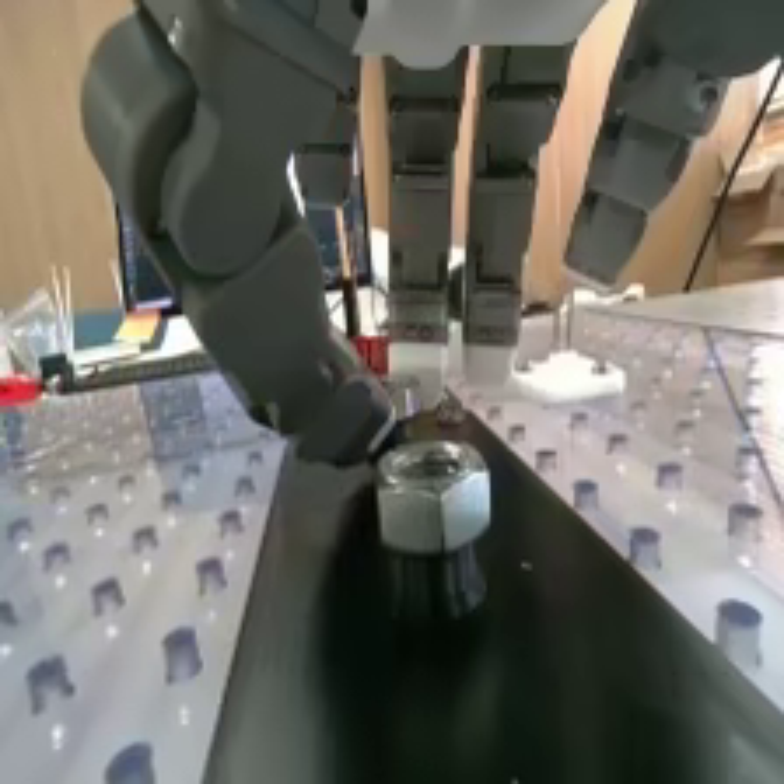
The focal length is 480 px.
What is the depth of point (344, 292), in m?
0.34
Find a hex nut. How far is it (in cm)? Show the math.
Position in the image: (435, 495)
Opposite edges: (434, 442), (434, 554)
Apparent span = 554 - 442 = 112 px
Physical span ≈ 1.8 cm
Depth = focal length * physical span / apparent span = 480 * 1.8 / 112 = 7.7 cm
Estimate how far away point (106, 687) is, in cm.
8.6
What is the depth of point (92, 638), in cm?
9.9
